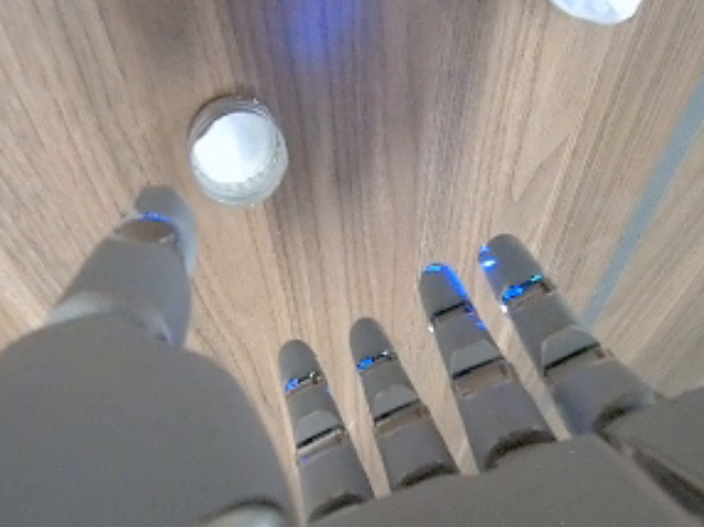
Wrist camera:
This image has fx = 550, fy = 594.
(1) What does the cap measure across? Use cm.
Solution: 3.7
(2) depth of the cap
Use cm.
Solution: 20.4
